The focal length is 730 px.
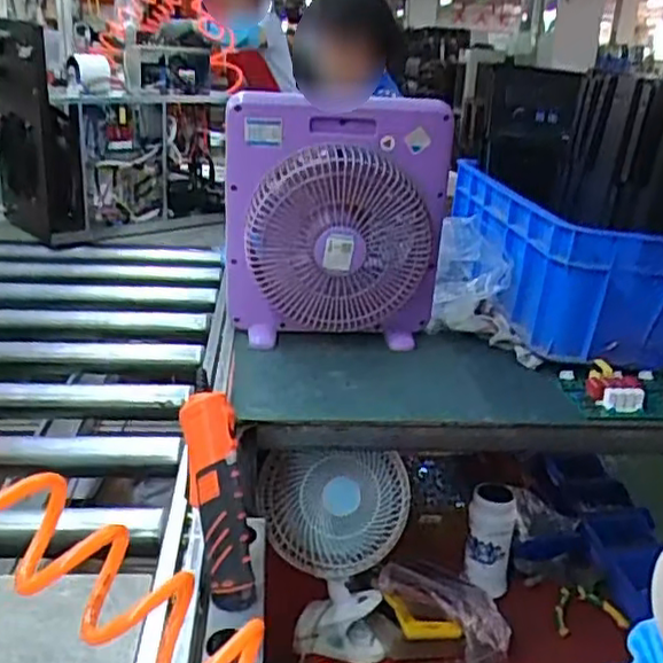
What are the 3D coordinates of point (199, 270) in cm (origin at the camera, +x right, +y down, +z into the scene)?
(-27.6, -12.8, 152.9)

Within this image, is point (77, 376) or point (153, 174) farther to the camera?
point (153, 174)

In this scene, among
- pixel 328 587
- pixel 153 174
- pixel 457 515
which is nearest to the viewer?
pixel 328 587

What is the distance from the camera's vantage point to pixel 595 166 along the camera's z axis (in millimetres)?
1094

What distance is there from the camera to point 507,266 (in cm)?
116.2

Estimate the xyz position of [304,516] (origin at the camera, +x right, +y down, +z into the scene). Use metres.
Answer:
(-0.037, 0.253, 1.002)

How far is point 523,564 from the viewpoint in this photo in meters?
1.222

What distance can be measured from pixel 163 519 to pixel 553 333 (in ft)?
1.962

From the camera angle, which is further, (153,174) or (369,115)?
(153,174)

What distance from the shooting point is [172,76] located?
1595 mm

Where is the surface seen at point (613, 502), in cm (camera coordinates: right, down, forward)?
(52.3, 31.8, 136.1)

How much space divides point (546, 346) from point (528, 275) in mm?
123

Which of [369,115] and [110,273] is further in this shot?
[110,273]

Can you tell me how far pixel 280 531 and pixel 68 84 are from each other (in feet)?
3.435

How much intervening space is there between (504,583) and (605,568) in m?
0.181

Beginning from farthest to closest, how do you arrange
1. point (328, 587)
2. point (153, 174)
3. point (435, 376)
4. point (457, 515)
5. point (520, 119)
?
1. point (153, 174)
2. point (520, 119)
3. point (457, 515)
4. point (328, 587)
5. point (435, 376)

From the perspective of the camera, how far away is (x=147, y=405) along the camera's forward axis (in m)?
1.020

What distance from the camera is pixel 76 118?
4.989ft

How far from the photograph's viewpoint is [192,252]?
1.639 meters

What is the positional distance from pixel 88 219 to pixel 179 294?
1.181 feet

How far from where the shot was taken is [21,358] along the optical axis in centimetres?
109.9

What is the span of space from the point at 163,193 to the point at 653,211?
112.1 cm

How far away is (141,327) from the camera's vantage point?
49.69 inches
